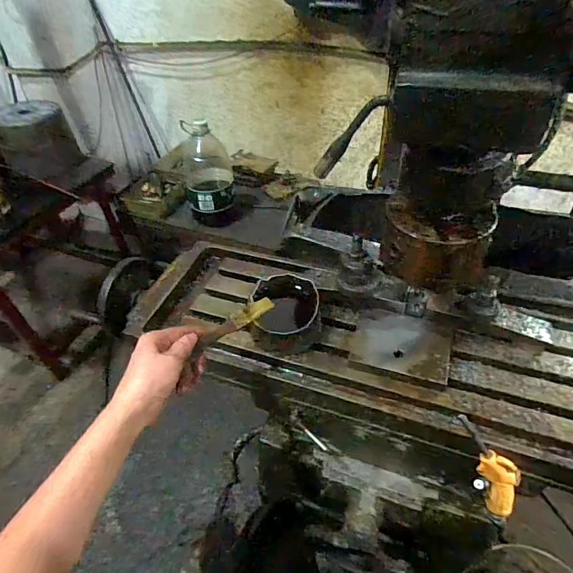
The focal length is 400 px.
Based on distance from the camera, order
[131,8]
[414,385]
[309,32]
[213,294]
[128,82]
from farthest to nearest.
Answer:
[128,82]
[131,8]
[309,32]
[213,294]
[414,385]

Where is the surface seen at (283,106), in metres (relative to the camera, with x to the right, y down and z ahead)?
(-0.013, -0.776, 1.732)

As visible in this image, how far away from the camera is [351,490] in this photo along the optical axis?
0.60 metres

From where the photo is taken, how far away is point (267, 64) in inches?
65.09

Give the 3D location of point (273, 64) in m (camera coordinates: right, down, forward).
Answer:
(-0.051, -0.909, 1.640)

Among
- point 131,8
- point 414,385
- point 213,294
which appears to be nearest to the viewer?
point 414,385

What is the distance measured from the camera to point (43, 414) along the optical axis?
144.6cm

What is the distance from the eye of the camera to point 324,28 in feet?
4.84

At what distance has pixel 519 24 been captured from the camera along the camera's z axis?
0.958 ft

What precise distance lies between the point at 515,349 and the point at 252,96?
1601mm

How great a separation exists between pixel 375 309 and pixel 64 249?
1.62 m

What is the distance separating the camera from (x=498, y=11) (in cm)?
29.3

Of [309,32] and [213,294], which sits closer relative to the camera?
[213,294]

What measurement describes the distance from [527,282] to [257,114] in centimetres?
149.2

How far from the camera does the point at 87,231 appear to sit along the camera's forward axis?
1.82m

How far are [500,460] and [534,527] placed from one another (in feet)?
3.07

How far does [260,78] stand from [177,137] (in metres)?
0.64

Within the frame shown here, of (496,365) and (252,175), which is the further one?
(252,175)

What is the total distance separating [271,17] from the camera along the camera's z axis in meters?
1.53

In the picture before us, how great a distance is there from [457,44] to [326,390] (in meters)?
0.42

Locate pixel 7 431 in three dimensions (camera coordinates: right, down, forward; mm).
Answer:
(-934, 485, 1346)

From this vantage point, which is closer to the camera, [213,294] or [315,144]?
[213,294]

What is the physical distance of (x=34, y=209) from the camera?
1530 mm
